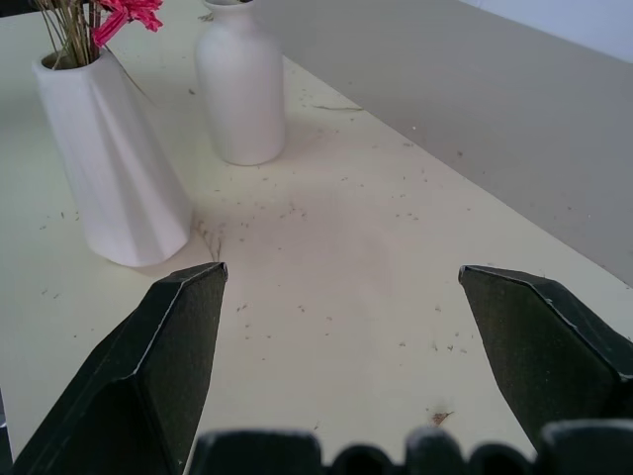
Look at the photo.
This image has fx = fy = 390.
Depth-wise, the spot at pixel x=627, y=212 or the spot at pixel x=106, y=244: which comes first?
the spot at pixel x=106, y=244
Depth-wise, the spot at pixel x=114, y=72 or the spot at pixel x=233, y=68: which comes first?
the spot at pixel x=114, y=72
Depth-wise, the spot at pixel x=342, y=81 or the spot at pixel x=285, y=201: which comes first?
the spot at pixel x=285, y=201
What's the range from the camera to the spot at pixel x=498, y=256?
31.2 centimetres
